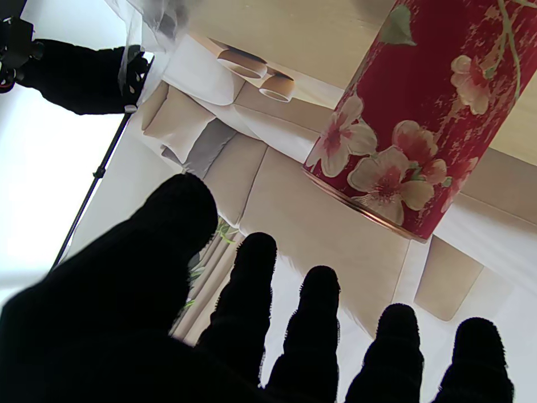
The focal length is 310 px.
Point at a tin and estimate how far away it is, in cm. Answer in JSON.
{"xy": [428, 108], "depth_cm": 17.3}
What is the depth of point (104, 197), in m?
1.038
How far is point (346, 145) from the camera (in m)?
0.186
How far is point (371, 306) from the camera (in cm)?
57.6
